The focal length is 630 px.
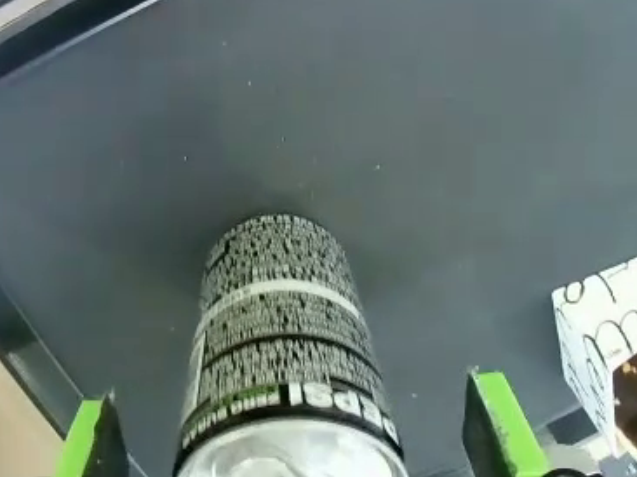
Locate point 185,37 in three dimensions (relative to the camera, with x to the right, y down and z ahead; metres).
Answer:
(-0.042, -0.065, 0.192)

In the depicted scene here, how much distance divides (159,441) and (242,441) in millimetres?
160

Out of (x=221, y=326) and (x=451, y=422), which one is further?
(x=451, y=422)

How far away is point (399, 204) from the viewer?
22.5 cm

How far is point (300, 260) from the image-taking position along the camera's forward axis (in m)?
0.186

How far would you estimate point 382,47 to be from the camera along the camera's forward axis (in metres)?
0.201

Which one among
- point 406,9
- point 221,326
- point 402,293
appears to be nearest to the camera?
point 221,326

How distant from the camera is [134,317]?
0.763 ft

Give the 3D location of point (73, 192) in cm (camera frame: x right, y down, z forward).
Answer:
(-8.6, -1.6, 20.9)

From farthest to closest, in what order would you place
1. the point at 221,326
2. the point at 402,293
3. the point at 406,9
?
the point at 402,293
the point at 406,9
the point at 221,326

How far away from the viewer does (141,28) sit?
0.619ft

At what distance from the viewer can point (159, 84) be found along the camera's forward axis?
0.646 feet

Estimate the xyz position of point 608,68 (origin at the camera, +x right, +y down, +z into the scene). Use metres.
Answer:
(0.108, -0.062, 0.212)

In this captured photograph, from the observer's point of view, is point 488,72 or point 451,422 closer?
point 488,72

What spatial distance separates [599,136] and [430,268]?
8.3 cm

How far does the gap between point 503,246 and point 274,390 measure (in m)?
0.142

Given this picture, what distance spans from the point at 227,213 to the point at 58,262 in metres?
0.067

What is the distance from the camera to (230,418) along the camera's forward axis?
4.77 inches

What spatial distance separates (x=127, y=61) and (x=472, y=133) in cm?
12.1

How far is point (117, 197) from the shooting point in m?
0.212

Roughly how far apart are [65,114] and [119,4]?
42mm

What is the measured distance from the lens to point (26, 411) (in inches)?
9.77

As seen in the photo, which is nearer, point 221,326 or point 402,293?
point 221,326
